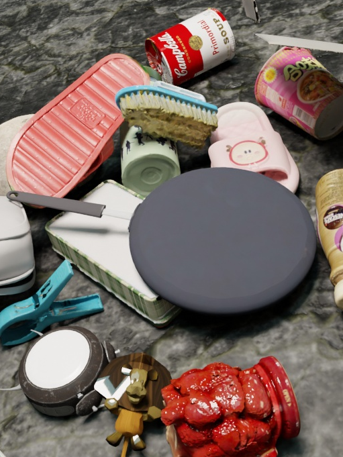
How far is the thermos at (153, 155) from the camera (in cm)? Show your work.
Edges: (140, 127), (140, 196)
Real size across the view ≈ 9.6 cm
Size in the image = 196 - 127 = 69 px
Focal length ≈ 620 px
Distance from the camera = focal length · real size / size in the image = 620 · 9.6 / 69 = 86.3 cm
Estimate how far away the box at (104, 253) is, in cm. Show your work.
Edges: (53, 218), (179, 313)
Real size across the view ≈ 18.5 cm
Size in the image = √((179 - 53)² + (313 - 218)²) = 158 px
Distance from the camera = focal length · real size / size in the image = 620 · 18.5 / 158 = 72.6 cm
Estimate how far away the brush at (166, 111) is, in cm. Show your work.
Edges: (115, 94), (216, 128)
Real size across the view ≈ 13.4 cm
Size in the image = √((216 - 115)² + (128 - 94)²) = 107 px
Distance from the camera = focal length · real size / size in the image = 620 · 13.4 / 107 = 77.6 cm
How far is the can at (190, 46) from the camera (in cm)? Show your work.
Edges: (150, 66), (230, 26)
Real size across the view ≈ 14.1 cm
Size in the image = √((230 - 150)² + (66 - 26)²) = 89 px
Distance from the camera = focal length · real size / size in the image = 620 · 14.1 / 89 = 98.2 cm
